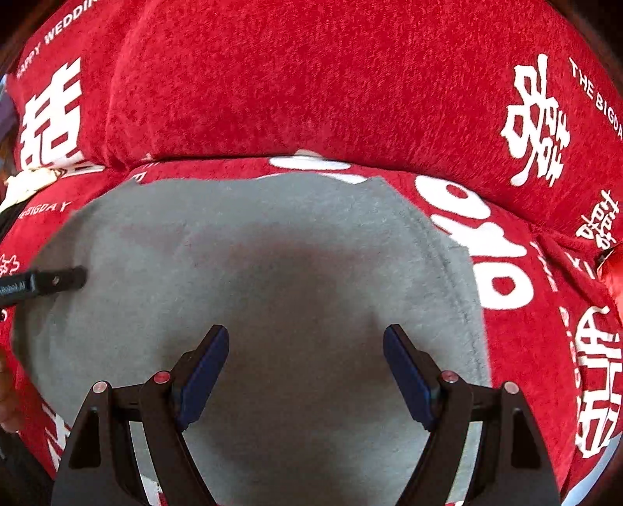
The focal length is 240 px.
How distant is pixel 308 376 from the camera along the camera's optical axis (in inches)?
4.72

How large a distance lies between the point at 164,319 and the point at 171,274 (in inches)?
1.46

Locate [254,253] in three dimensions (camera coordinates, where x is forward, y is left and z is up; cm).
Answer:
(17.3, 3.8, 0.8)

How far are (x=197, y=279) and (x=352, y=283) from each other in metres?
0.108

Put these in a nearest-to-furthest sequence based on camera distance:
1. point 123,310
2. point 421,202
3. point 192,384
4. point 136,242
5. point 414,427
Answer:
point 192,384
point 414,427
point 123,310
point 136,242
point 421,202

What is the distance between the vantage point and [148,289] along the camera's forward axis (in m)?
0.150

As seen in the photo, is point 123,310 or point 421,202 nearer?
point 123,310

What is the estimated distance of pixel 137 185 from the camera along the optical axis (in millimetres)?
233

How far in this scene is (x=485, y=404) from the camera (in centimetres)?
5.5

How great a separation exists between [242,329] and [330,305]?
2.22 inches

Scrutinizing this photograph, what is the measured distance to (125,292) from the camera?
0.477ft

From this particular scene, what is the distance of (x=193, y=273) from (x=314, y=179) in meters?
0.146

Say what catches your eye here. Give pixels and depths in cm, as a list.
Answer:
- small grey fleece garment (273, 273): 16.2 cm
- red blanket (312, 78): 18.1 cm

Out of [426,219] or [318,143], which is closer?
[426,219]

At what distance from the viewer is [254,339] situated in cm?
13.3

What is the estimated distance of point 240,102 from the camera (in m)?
0.205

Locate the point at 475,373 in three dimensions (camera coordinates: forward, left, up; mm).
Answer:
(113, -108, -70)

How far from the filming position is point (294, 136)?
24.3 cm
